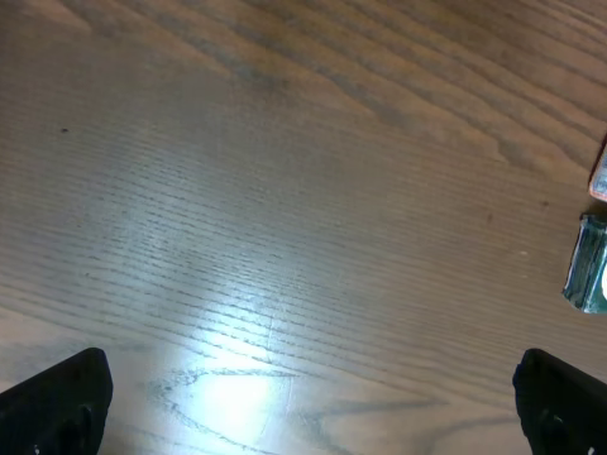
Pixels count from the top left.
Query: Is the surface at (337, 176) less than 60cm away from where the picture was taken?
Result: Yes
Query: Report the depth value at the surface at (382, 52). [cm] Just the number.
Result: 23.2
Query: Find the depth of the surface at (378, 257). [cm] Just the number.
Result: 27.1
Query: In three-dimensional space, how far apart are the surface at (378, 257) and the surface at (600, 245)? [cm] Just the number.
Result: 14.1
